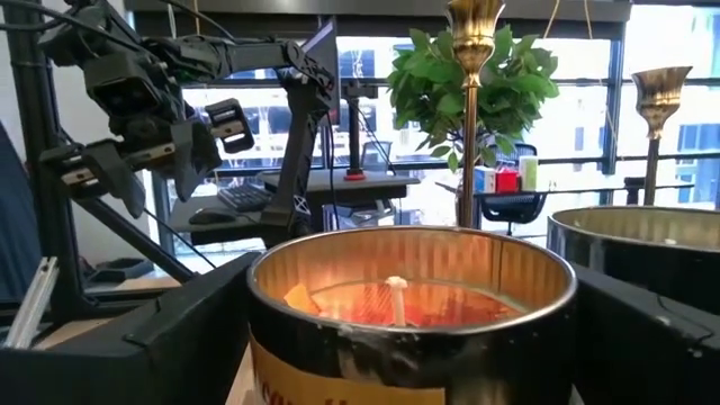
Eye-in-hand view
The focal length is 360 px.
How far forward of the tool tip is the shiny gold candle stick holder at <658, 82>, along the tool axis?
141 mm
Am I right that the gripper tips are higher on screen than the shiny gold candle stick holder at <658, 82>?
no
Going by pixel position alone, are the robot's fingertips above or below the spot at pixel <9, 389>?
above
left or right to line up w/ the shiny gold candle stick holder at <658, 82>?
right
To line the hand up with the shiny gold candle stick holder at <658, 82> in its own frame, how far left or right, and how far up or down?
171 mm right; 47 mm up
